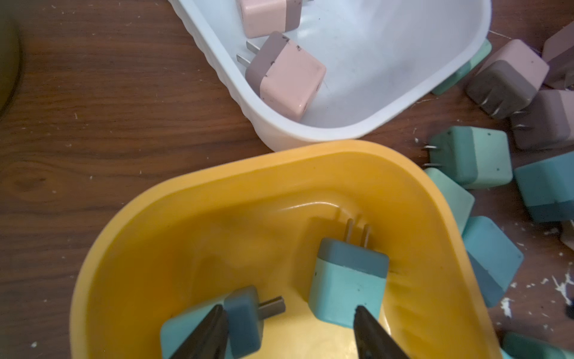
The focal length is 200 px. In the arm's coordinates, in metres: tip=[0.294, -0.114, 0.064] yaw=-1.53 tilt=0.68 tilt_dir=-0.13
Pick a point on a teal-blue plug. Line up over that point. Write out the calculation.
Teal-blue plug: pixel (248, 313)
Going straight down, the gripper lands at: (278, 287)
Error right in the image ≈ -0.019 m
Error up in the image ≈ 0.000 m
Image right, in the arm's axes = (cos(yaw), sin(yaw)) = (cos(-1.53), sin(-1.53)) = (0.041, -0.999)
Image up, in the arm's axes = (-sin(yaw), cos(yaw)) = (0.999, 0.041)
Move = error right · image right + error up · image up = -0.019 · (0.041, -0.999) + 0.000 · (0.999, 0.041) = (-0.001, 0.019) m
Target = tip + move = (0.294, -0.114) + (-0.001, 0.019) = (0.293, -0.095) m
Length of the move = √((-0.001)² + 0.019²) = 0.019 m
Lined up before the move (within 0.02 m)? 0.019 < 0.02, so yes
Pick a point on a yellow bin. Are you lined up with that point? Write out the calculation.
Yellow bin: pixel (228, 227)
Going straight down, the gripper lands at: (278, 287)
Error right in the image ≈ -0.036 m
Error up in the image ≈ 0.037 m
Image right, in the arm's axes = (cos(yaw), sin(yaw)) = (cos(-1.53), sin(-1.53)) = (0.041, -0.999)
Image up, in the arm's axes = (-sin(yaw), cos(yaw)) = (0.999, 0.041)
Move = error right · image right + error up · image up = -0.036 · (0.041, -0.999) + 0.037 · (0.999, 0.041) = (0.035, 0.037) m
Target = tip + move = (0.294, -0.114) + (0.035, 0.037) = (0.329, -0.077) m
Length of the move = √(0.035² + 0.037²) = 0.051 m
Lined up (within 0.02 m)? 0.051 ≥ 0.02, so no
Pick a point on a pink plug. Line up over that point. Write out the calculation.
Pink plug: pixel (268, 16)
Going straight down, the gripper lands at: (278, 287)
Error right in the image ≈ -0.011 m
Error up in the image ≈ 0.186 m
Image right, in the arm's axes = (cos(yaw), sin(yaw)) = (cos(-1.53), sin(-1.53)) = (0.041, -0.999)
Image up, in the arm's axes = (-sin(yaw), cos(yaw)) = (0.999, 0.041)
Move = error right · image right + error up · image up = -0.011 · (0.041, -0.999) + 0.186 · (0.999, 0.041) = (0.185, 0.019) m
Target = tip + move = (0.294, -0.114) + (0.185, 0.019) = (0.479, -0.095) m
Length of the move = √(0.185² + 0.019²) = 0.186 m
Lined up before the move (within 0.02 m)? 0.186 ≥ 0.02, so no
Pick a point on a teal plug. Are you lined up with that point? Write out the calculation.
Teal plug: pixel (469, 151)
Going straight down, the gripper lands at: (278, 287)
Error right in the image ≈ 0.137 m
Error up in the image ≈ 0.088 m
Image right, in the arm's axes = (cos(yaw), sin(yaw)) = (cos(-1.53), sin(-1.53)) = (0.041, -0.999)
Image up, in the arm's axes = (-sin(yaw), cos(yaw)) = (0.999, 0.041)
Move = error right · image right + error up · image up = 0.137 · (0.041, -0.999) + 0.088 · (0.999, 0.041) = (0.094, -0.133) m
Target = tip + move = (0.294, -0.114) + (0.094, -0.133) = (0.388, -0.247) m
Length of the move = √(0.094² + (-0.133)²) = 0.163 m
Lined up (within 0.02 m)? 0.163 ≥ 0.02, so no
